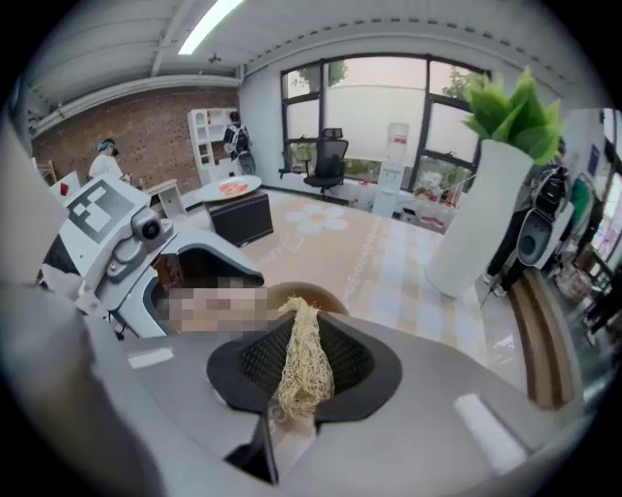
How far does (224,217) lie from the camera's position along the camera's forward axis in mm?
254

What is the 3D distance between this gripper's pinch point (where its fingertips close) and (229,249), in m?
0.109

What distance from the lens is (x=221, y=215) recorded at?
247mm

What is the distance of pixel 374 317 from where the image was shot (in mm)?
179

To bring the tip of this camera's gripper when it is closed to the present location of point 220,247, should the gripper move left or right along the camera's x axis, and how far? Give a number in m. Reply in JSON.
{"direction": "left", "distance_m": 0.099}

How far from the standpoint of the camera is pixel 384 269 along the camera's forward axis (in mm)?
250

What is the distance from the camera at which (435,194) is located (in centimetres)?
166.8

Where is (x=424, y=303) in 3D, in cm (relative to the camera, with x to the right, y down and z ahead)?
(18.0, 9.7, 18.7)

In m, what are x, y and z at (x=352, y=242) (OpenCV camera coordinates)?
(0.094, 0.000, 0.318)

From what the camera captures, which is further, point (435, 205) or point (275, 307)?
point (435, 205)

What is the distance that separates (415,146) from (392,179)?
0.808m

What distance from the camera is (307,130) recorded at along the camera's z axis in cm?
245.6

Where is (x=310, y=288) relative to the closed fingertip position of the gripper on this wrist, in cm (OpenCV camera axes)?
(0.8, 0.2, 6.2)

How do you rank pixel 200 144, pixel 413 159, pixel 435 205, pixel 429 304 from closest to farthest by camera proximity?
pixel 429 304, pixel 435 205, pixel 413 159, pixel 200 144

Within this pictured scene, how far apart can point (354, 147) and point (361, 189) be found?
0.838m

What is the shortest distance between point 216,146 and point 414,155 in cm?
370.4

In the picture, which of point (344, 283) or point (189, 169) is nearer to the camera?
point (344, 283)

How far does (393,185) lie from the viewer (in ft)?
5.572

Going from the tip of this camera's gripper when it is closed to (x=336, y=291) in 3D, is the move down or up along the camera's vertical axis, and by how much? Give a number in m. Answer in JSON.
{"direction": "down", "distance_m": 0.024}

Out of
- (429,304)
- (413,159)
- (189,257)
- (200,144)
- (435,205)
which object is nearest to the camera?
(189,257)

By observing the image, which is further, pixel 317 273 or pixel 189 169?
pixel 189 169

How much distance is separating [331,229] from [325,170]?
85.14 inches

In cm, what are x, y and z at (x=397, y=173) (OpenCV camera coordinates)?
(112.0, -88.0, 159.9)

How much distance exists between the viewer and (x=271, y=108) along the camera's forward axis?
2.363 meters

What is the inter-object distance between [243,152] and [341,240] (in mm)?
3559

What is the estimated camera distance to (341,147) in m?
1.967

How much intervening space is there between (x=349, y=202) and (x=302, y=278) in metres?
2.333
